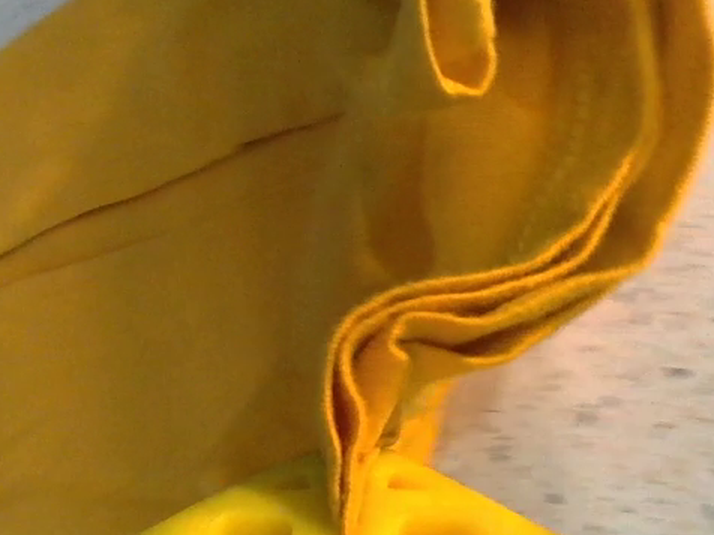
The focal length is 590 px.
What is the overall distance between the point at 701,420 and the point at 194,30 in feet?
0.63

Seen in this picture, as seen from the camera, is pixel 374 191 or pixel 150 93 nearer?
pixel 374 191

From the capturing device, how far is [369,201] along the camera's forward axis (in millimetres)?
169

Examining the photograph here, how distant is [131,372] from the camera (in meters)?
0.22

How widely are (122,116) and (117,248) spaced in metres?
0.05

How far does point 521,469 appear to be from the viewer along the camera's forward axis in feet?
0.51

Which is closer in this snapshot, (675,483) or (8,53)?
(675,483)

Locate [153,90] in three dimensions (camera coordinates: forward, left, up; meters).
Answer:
(0.209, 0.073, 0.064)

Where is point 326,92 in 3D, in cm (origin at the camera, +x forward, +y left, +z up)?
(17.9, 0.9, 5.4)

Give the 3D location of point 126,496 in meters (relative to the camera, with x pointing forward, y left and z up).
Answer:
(0.217, 0.087, -0.087)

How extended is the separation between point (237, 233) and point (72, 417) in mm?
109

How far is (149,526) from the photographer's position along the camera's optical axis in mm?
212

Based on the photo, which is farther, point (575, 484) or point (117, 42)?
point (117, 42)

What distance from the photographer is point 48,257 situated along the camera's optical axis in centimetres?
23.5

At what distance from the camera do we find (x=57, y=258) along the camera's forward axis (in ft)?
0.77

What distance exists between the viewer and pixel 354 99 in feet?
0.57

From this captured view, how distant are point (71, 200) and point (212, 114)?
75 millimetres

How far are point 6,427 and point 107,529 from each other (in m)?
0.07

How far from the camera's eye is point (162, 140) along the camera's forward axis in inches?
8.14

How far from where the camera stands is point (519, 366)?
0.16 m

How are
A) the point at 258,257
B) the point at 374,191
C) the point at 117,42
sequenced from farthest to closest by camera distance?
the point at 117,42
the point at 258,257
the point at 374,191

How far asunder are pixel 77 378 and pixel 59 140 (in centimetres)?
9.6

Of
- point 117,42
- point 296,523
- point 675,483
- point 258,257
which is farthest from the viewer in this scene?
point 117,42
